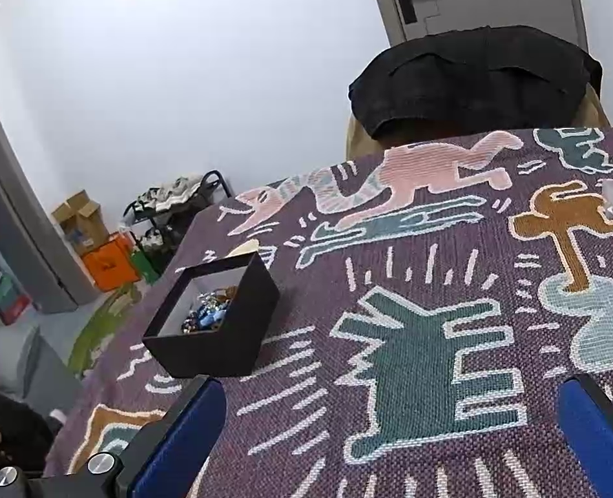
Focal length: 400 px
the point at (498, 181) range from camera:
463mm
the point at (280, 268) range from camera:
492mm
the point at (192, 364) range from camera:
367mm
the point at (436, 226) range from camera:
430mm
the point at (264, 316) range from camera:
403mm
the point at (103, 213) range from camera:
2491mm
range to the point at (504, 79):
612mm
